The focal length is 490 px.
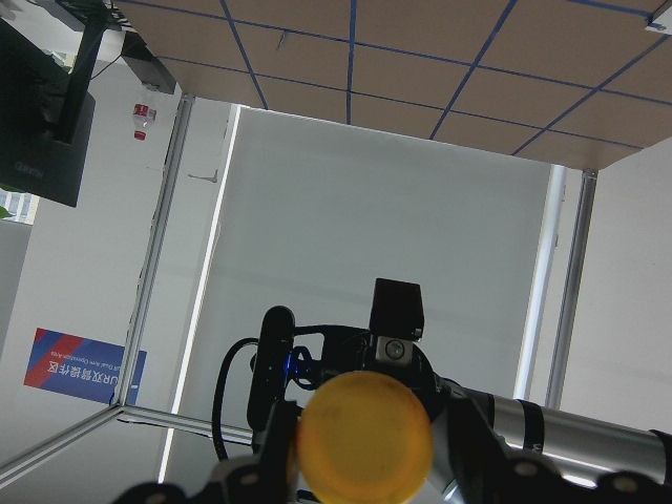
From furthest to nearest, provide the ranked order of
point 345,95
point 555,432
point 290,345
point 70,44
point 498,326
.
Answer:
1. point 498,326
2. point 70,44
3. point 345,95
4. point 555,432
5. point 290,345

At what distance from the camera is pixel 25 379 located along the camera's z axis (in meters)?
2.391

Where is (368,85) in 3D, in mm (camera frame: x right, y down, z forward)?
(68, -383, 1122)

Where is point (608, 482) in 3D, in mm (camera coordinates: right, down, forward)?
(58, 49, 104)

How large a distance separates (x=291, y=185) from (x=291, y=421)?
7.590 feet

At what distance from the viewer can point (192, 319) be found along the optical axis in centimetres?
237.9

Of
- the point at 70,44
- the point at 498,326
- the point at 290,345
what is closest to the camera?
the point at 290,345

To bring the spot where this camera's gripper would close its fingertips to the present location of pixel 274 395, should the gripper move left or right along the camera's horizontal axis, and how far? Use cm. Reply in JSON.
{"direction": "left", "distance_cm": 5.8}

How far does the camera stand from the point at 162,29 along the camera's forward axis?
3.382 feet

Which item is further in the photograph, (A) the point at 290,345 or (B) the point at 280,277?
(B) the point at 280,277

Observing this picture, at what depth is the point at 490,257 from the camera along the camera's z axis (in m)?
2.335

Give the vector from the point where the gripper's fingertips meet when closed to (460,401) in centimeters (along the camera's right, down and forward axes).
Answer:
(3.1, -0.6, 0.9)

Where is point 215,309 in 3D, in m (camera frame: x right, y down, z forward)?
(-0.599, 0.280, 2.391)

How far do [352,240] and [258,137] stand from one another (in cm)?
70.2

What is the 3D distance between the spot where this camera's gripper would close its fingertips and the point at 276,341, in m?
0.204

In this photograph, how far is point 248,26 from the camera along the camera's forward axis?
3.118ft

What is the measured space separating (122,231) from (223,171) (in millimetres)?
582

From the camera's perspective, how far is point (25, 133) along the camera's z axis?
3.579 feet

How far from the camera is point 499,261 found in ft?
7.650

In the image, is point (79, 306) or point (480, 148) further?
point (79, 306)

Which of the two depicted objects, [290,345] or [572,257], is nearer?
[290,345]

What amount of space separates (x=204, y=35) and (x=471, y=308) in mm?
1750

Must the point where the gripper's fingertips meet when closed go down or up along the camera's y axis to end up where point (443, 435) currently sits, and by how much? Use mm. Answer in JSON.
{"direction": "down", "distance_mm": 99}

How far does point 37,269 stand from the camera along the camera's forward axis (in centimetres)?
242.2

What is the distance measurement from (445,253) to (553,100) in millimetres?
1363

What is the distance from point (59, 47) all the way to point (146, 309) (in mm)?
788

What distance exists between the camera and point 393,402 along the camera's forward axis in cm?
14.4
